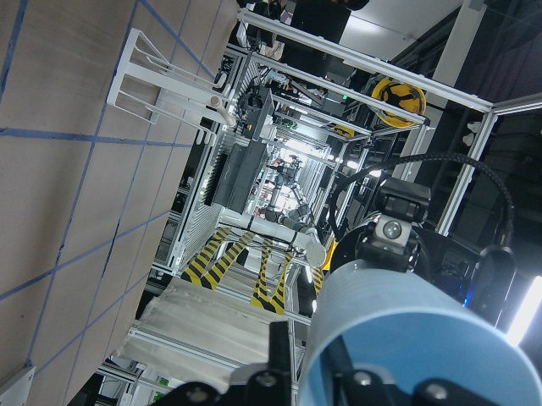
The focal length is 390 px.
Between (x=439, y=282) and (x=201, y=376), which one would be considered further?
(x=201, y=376)

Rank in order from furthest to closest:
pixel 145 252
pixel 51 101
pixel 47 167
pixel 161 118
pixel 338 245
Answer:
pixel 145 252 > pixel 161 118 > pixel 47 167 > pixel 51 101 > pixel 338 245

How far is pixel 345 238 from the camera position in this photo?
0.293 m

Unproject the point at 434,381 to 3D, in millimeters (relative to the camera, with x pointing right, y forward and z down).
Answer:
(44, 107, 48)

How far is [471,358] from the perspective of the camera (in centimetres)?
15.4

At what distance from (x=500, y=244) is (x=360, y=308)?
0.670ft

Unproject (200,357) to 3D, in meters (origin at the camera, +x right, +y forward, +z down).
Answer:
(-0.279, 1.503, 0.586)

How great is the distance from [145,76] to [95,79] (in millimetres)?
83

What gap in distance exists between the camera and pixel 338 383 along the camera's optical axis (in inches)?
4.58

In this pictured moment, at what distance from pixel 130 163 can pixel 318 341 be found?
0.793 m

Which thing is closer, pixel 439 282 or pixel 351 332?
pixel 351 332

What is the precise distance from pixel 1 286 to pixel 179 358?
185.5 centimetres

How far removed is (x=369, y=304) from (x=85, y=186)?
0.648 meters

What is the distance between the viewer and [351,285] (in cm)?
18.2

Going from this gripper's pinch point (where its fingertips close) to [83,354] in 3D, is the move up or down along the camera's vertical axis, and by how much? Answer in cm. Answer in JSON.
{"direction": "down", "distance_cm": 33.0}

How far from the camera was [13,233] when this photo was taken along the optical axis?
0.525m

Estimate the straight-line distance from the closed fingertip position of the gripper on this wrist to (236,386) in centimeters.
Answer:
4.7

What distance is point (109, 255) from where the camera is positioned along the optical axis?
93.5 cm

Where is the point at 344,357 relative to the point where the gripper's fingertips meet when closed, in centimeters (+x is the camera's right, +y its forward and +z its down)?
(1.1, -3.2, -0.8)

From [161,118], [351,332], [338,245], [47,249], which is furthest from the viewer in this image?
[161,118]

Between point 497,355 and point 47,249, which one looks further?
point 47,249

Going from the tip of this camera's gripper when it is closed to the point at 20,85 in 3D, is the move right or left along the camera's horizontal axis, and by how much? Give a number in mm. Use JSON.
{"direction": "left", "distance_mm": 294}

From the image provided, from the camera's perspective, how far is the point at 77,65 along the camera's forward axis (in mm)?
528

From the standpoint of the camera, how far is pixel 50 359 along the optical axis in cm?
80.7

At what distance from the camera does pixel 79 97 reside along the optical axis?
56.1 centimetres

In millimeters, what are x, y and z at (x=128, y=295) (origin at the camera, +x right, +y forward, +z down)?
(-457, 1238, 287)

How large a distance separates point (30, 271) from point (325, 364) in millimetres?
608
